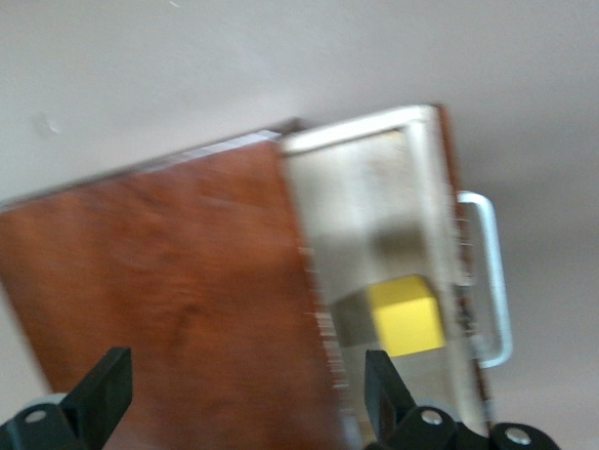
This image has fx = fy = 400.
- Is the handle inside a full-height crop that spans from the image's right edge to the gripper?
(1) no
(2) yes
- 2
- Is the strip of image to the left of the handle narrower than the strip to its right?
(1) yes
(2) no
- 2
